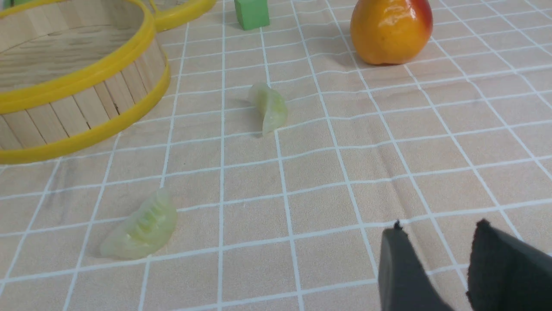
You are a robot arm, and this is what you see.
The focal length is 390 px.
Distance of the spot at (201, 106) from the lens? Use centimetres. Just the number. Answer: 40
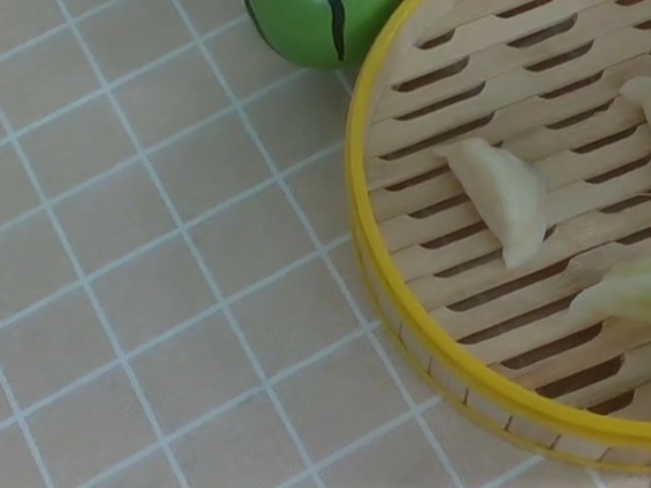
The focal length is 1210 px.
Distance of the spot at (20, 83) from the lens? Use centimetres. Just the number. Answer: 56
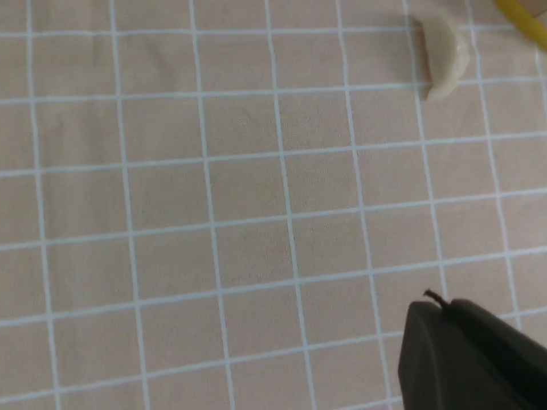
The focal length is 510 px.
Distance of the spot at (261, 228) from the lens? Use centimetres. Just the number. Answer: 32
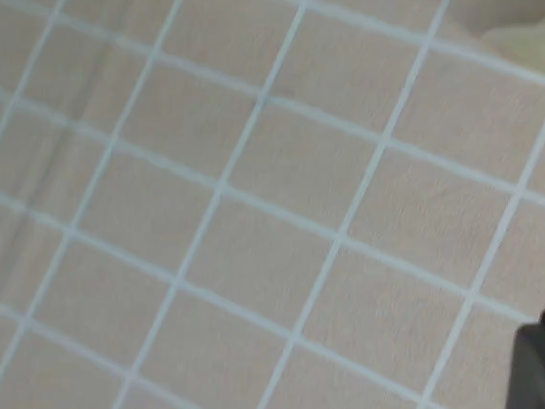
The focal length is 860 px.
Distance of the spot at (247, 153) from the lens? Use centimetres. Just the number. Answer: 33
